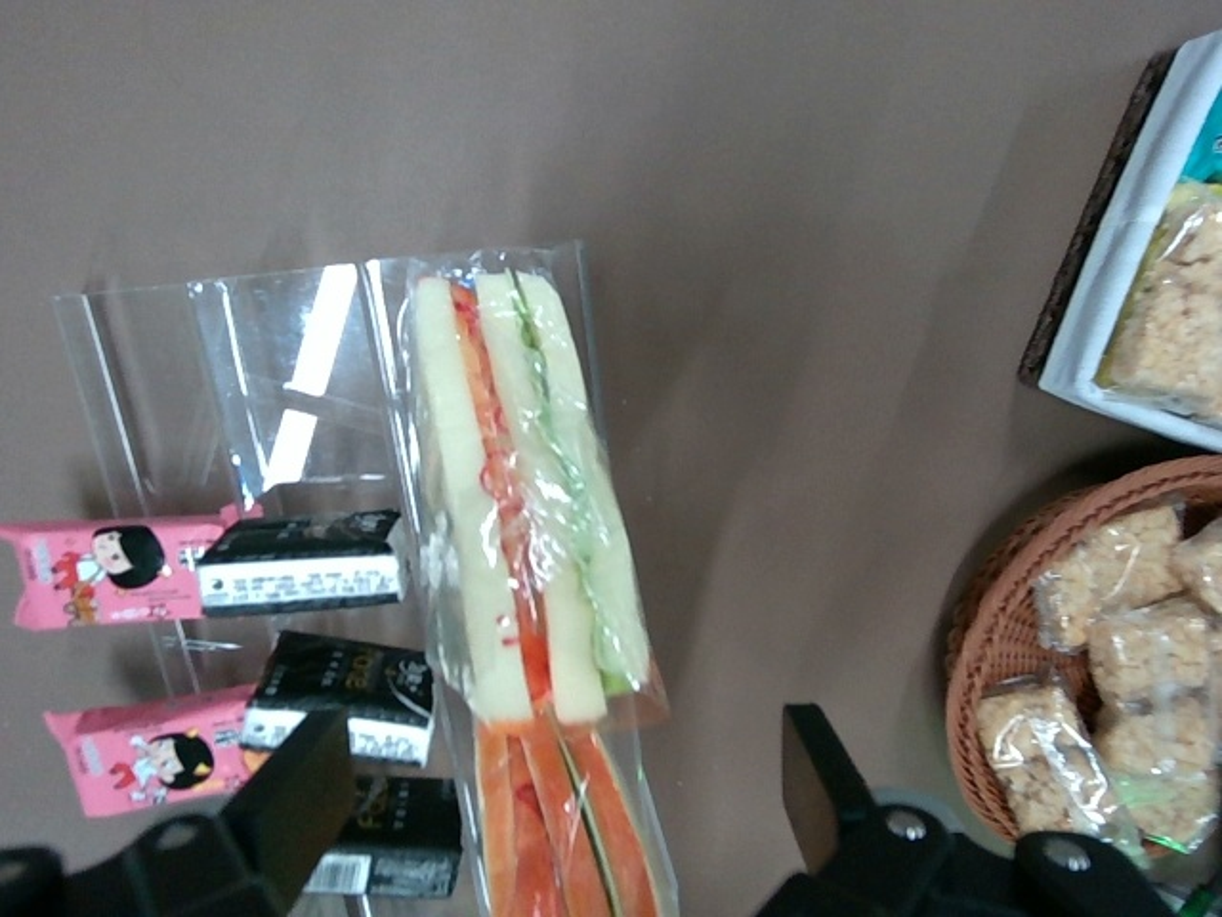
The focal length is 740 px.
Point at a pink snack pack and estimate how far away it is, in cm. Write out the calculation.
Pixel: (142, 755)
Opposite edges: (151, 704), (165, 803)
Apparent size = sqrt((165 - 151)^2 + (803 - 704)^2) = 100 px
True size: about 5.1 cm
Distance from the camera = focal length * true size / apparent size = 740 * 5.1 / 100 = 37.7 cm
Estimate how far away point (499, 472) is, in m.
0.208
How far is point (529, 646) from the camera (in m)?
0.183
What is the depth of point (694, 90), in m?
0.391
